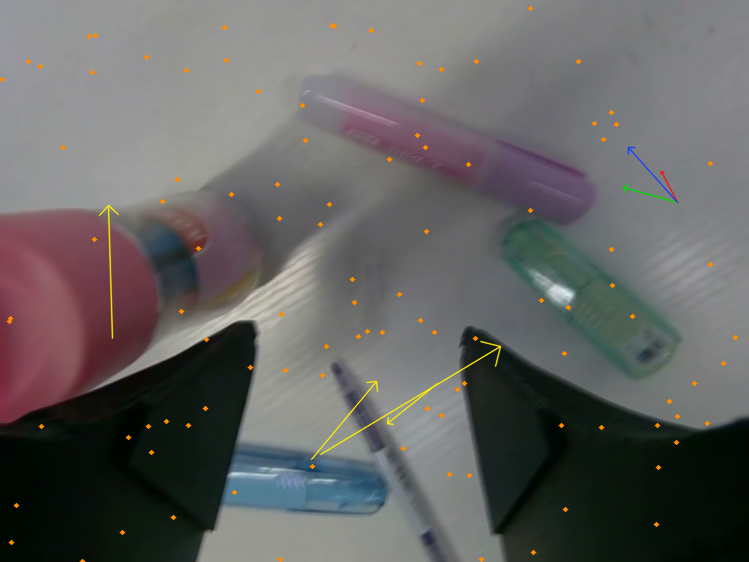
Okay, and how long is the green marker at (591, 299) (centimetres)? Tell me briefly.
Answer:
Around 8.4 cm, longest side.
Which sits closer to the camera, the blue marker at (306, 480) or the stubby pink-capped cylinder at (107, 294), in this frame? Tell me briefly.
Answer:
the stubby pink-capped cylinder
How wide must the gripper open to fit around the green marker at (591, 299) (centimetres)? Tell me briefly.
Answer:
It's about 2.3 cm across.
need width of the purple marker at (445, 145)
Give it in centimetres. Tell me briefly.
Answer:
Somewhere near 1.9 cm.
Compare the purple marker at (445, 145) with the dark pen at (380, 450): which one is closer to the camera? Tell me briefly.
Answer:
The purple marker, by the look of it.
